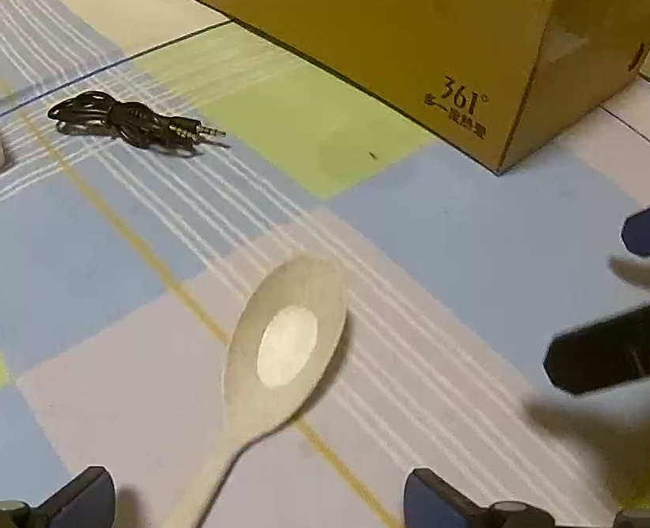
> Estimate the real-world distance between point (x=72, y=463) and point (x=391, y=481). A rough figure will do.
10 centimeters
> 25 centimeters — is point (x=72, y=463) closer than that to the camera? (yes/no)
Yes
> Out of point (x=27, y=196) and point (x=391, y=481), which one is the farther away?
Point (x=27, y=196)
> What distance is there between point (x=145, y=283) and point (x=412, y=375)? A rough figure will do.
10 centimeters
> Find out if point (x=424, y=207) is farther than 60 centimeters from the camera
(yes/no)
No
